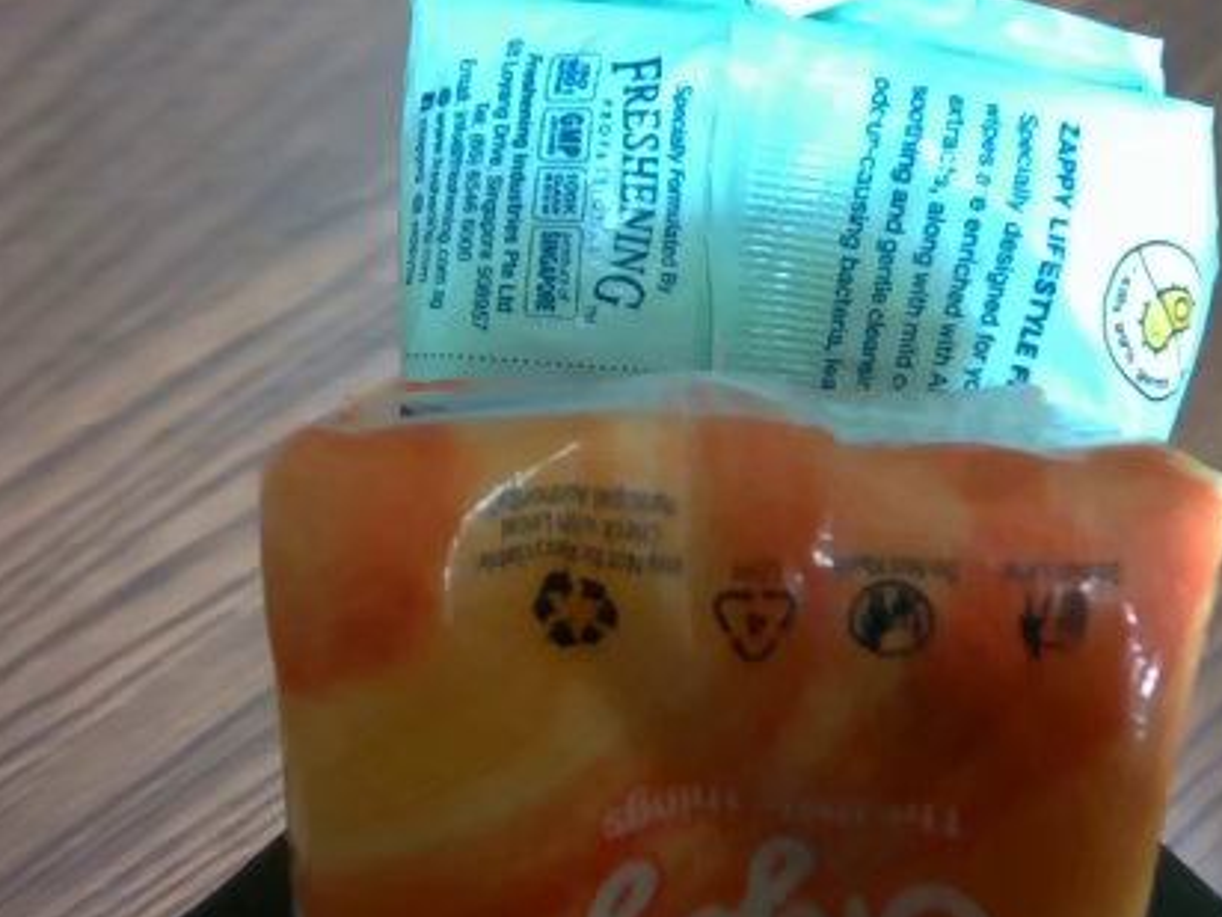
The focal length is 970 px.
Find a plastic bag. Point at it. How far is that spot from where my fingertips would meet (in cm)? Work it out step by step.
Where the fingertips would meet: pixel (685, 779), depth: about 9.5 cm
Plastic bag: pixel (740, 657), depth: about 6.0 cm
Forward = object depth - fingertip depth = 6.0 - 9.5 = -3.5 cm
Right of the fingertips: about 0.4 cm
Down from the fingertips: about -2.0 cm
Straight-line distance = sqrt(forward^2 + right^2 + down^2) = sqrt((-3.5)^2 + 0.4^2 + (-2.0)^2) = 4.1 cm
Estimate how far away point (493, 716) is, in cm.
6.0
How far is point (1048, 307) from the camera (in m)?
0.082
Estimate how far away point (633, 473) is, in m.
0.061
